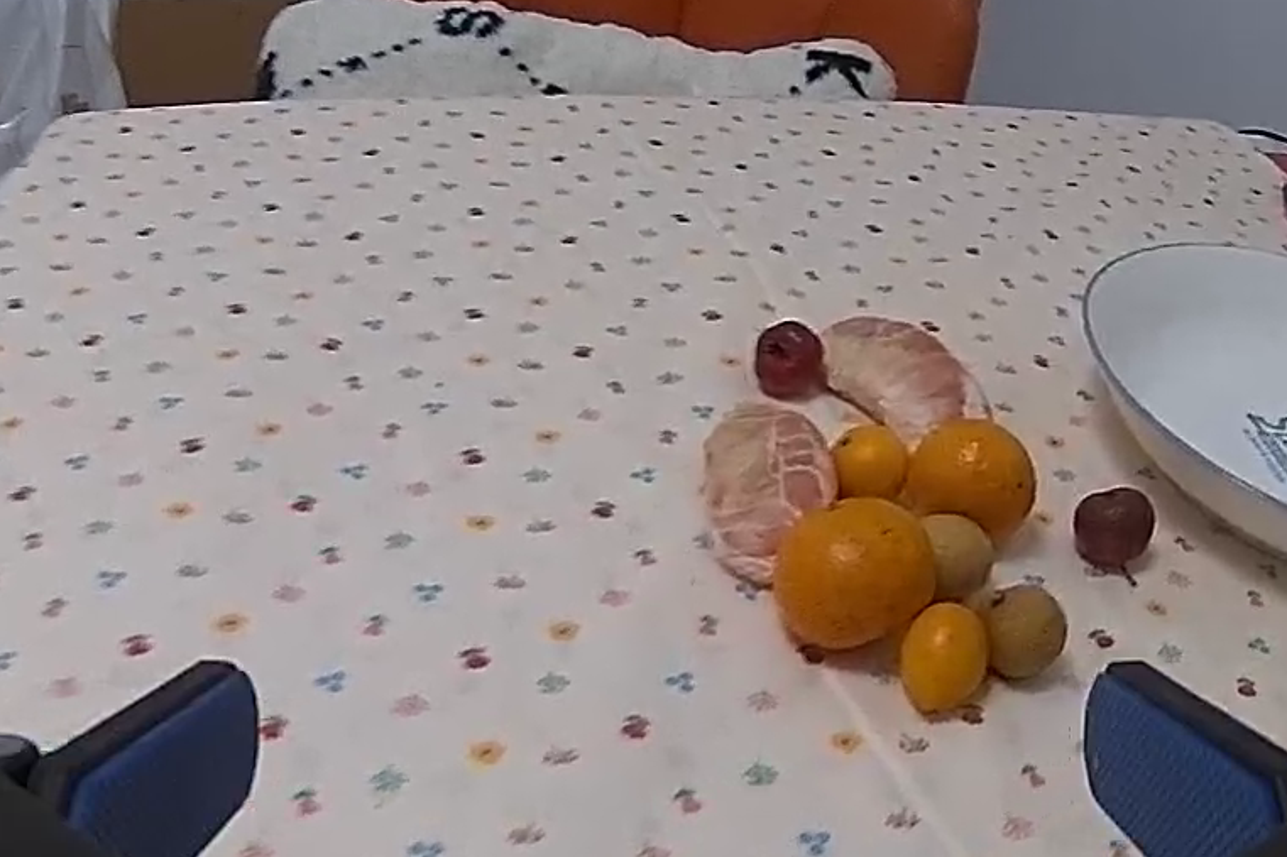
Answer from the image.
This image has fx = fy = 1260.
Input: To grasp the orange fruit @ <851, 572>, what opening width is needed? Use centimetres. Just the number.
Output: 4.2
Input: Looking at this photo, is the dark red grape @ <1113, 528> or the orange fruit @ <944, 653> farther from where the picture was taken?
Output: dark red grape
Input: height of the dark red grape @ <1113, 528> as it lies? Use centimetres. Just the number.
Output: 2.0
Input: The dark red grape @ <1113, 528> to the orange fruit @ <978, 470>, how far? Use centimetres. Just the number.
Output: 5.0
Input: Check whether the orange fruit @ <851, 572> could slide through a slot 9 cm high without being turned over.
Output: Yes
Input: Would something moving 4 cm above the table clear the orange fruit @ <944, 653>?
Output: Yes
